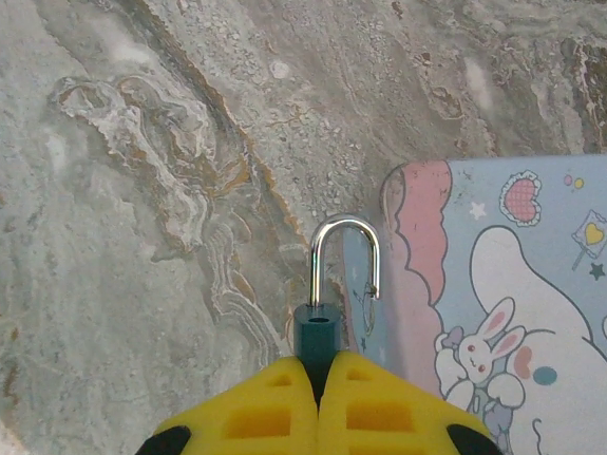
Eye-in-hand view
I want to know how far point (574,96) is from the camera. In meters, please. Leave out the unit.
0.242
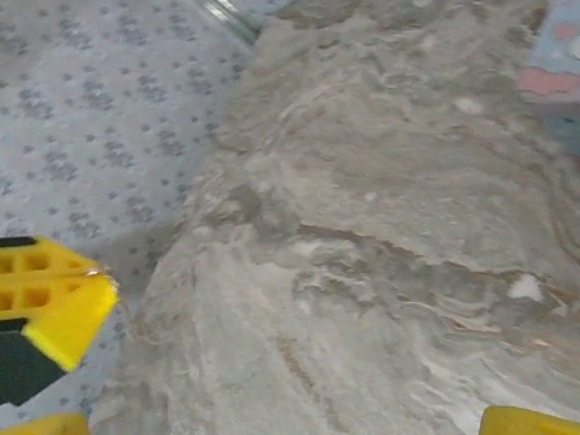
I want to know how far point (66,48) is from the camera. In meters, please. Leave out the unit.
0.741
